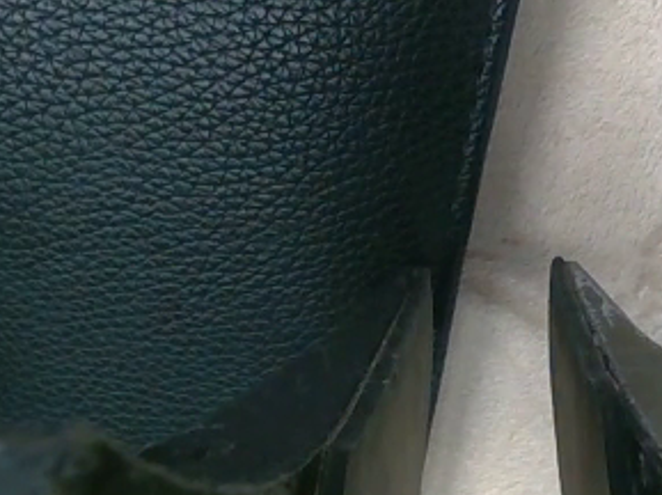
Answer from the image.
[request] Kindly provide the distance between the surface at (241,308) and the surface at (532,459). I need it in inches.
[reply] 2.7 inches
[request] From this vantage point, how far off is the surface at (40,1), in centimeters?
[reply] 14.1 centimeters
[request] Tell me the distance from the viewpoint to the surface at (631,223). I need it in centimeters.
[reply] 15.3 centimeters
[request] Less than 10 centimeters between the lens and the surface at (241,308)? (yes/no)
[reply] no
